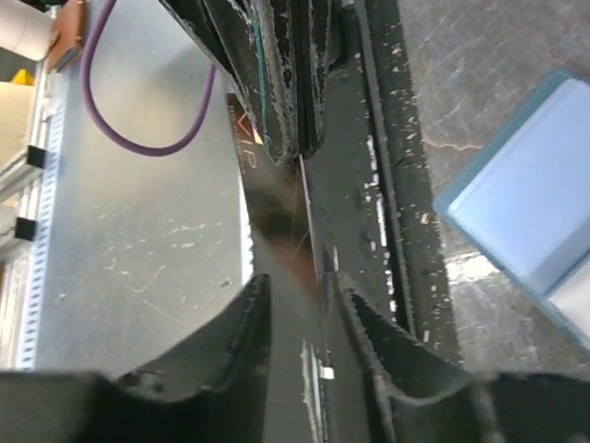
1. What's the z-distance of the point at (x=483, y=237) from the camera? Measure in m. Reply in plain English.
Depth: 0.264 meters.
2. camera to the point at (x=50, y=93) distance pls
Measure in m. Reply in plain English.
0.757 meters or so.
3. Give the depth of the point at (x=312, y=400) relative to the camera. Measure in m. Reply in plain English.
The camera is 0.319 meters from the point at (x=312, y=400).
4. which is nearer, the point at (x=589, y=178) or the point at (x=209, y=287)
Reply in plain English.
The point at (x=589, y=178), it seems.
5. Is it the point at (x=68, y=211) or the point at (x=487, y=38) that's closer to the camera? Reply in plain English.
The point at (x=487, y=38) is nearer the lens.
6. what's the real distance the point at (x=209, y=287) to the point at (x=50, y=93)
Measure in m. Reply in plain English.
Straight line: 0.519 meters.
